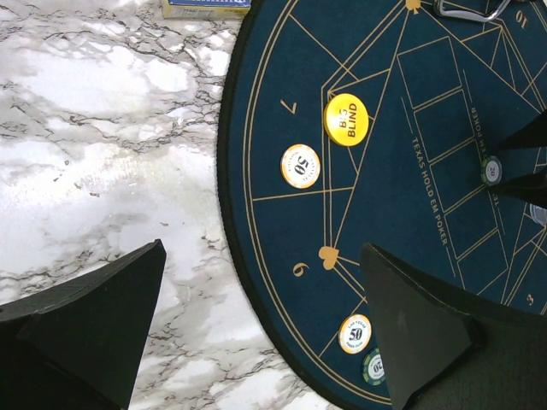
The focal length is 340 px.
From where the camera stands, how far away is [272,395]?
312 mm

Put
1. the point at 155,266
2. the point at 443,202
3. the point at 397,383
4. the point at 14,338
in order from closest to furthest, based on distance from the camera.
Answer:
the point at 14,338
the point at 397,383
the point at 155,266
the point at 443,202

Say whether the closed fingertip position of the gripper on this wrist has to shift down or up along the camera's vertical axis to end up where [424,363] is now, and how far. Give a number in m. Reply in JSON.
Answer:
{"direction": "down", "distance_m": 0.022}

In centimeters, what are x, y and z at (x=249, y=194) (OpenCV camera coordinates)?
(-2.3, -1.3, 28.9)

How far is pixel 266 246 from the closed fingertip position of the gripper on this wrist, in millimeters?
149

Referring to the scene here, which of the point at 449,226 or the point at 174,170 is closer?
the point at 174,170

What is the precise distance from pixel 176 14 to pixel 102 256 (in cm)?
19.2

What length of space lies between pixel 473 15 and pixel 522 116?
0.157m

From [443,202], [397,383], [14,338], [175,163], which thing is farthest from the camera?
[443,202]

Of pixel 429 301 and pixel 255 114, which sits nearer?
pixel 429 301

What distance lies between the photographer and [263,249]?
0.975ft

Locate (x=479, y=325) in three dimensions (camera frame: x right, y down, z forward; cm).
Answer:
(4.0, 2.3, 6.5)

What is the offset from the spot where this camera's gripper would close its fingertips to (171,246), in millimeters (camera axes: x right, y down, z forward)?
(-77, 11, 119)

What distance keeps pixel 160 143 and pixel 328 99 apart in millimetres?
162

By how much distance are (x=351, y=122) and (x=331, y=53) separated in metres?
0.068

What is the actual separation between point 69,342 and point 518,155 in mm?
543

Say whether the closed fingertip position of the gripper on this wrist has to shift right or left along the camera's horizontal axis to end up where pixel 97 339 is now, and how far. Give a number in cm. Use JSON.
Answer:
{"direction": "left", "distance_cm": 4.4}

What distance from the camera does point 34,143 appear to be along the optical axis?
0.742 feet

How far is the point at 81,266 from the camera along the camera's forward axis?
242mm

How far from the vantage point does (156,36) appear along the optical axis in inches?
10.12

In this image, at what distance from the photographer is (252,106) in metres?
0.287

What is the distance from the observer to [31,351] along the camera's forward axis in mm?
69

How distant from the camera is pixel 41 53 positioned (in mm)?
226

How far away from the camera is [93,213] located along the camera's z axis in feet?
0.798

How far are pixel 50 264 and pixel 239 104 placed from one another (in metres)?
0.187

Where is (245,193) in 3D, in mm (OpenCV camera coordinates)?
(-26, -13, 288)

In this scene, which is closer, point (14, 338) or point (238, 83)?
point (14, 338)
